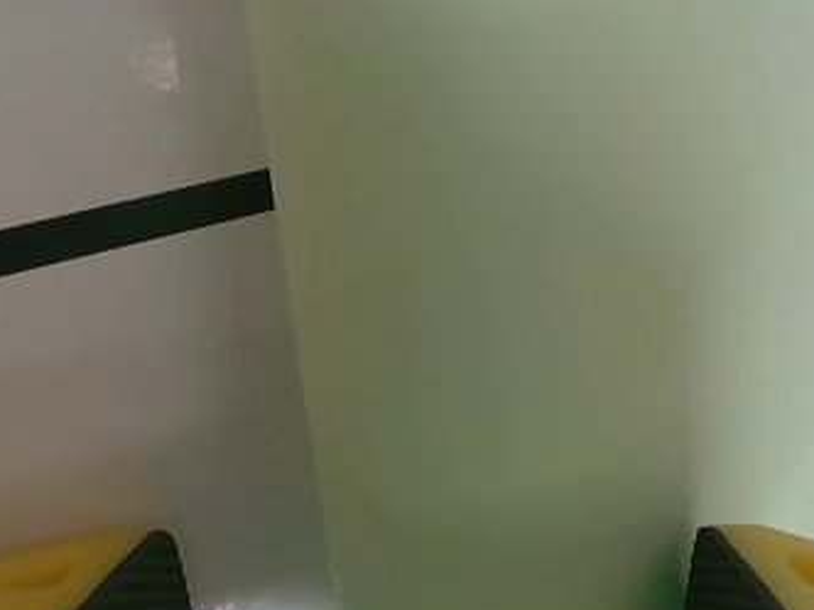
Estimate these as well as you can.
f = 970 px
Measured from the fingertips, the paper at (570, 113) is five centimetres away.
